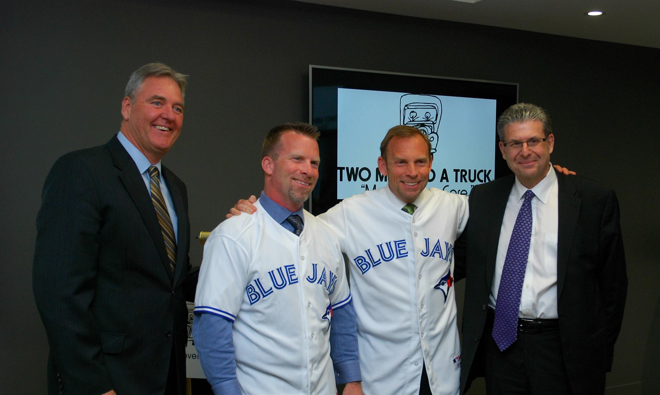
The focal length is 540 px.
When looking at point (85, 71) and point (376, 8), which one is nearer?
point (85, 71)

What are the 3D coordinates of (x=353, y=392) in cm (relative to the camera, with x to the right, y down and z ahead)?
(9, 74, 204)

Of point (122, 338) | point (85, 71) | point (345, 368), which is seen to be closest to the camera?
point (122, 338)

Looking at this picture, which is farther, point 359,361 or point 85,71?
point 85,71

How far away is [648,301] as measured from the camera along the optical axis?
4711mm

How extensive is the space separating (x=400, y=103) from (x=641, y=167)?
2482mm

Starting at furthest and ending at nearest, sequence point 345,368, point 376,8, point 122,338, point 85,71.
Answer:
point 376,8
point 85,71
point 345,368
point 122,338

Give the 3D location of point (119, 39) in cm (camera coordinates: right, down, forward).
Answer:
(-121, -91, 307)

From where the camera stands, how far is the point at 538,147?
2248mm

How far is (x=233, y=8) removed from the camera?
10.9ft

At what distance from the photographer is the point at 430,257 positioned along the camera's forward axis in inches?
88.7

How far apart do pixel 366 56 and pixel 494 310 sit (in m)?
2.07

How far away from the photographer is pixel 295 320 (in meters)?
1.84

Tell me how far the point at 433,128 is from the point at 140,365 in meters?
2.71

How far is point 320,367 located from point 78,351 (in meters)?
0.79

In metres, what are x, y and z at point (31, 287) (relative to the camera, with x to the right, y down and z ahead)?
(-1.66, 0.50, 2.97)

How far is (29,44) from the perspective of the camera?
2.91 m

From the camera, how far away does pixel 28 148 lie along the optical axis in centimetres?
292

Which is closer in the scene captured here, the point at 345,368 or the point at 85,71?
the point at 345,368

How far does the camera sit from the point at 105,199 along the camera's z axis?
1704 mm

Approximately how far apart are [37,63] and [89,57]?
0.86 ft

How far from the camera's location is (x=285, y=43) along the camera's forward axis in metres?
3.48

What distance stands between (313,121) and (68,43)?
4.84 feet
